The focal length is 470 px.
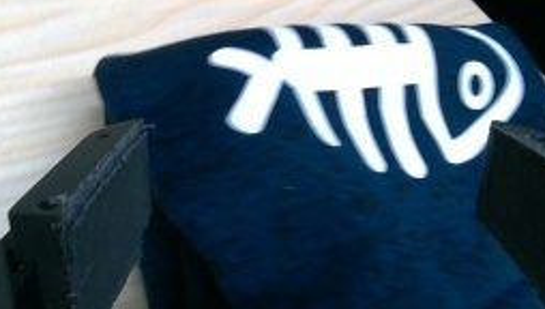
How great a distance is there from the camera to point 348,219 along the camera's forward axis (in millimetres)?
125

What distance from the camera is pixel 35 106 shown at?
16.3 centimetres

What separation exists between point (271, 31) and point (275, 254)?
0.260 ft

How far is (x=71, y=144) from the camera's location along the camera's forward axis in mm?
161

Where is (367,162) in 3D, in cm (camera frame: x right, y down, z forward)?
(3.1, 0.2, 15.2)

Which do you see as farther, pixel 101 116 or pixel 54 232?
pixel 101 116

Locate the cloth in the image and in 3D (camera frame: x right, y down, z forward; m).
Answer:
(378, 249), at (0.028, 0.025, 0.126)

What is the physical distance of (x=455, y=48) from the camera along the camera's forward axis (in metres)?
0.190

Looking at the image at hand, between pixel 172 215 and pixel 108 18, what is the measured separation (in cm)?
12.4

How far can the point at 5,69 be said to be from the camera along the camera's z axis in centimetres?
16.5

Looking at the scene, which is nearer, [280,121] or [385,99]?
[280,121]

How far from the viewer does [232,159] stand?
121 mm

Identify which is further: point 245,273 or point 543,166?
point 245,273

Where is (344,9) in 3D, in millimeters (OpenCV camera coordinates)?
(44, -88, 276)

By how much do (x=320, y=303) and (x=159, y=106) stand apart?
0.223 ft

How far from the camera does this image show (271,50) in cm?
15.1

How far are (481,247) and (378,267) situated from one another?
0.054 metres

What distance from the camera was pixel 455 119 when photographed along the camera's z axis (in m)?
0.187
